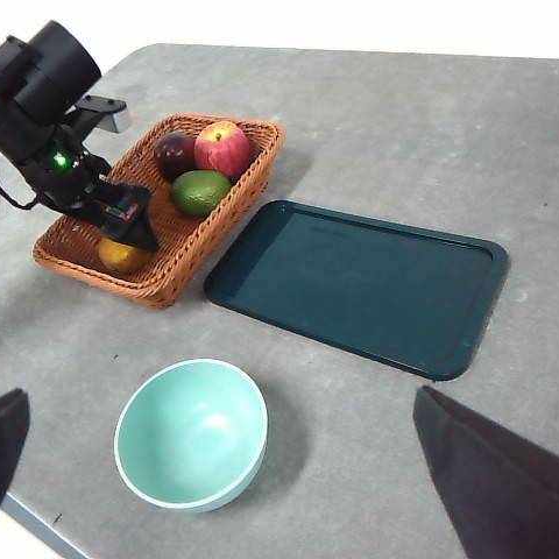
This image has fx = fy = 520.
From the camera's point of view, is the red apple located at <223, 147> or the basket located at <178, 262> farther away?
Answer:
Of the basket located at <178, 262> and the red apple located at <223, 147>, the more remote from the camera is the red apple.
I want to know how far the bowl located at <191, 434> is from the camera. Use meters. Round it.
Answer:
The camera is separated from the bowl located at <191, 434> by 0.45 m.
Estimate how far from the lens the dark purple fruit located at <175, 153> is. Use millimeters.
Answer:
The estimated depth of the dark purple fruit located at <175, 153> from the camera is 642 mm.
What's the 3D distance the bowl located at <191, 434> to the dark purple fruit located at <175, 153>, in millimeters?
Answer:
The segment joining the bowl located at <191, 434> and the dark purple fruit located at <175, 153> has a length of 349 mm.
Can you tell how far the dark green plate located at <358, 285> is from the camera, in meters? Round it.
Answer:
From where the picture was taken, the dark green plate located at <358, 285> is about 0.52 m away.
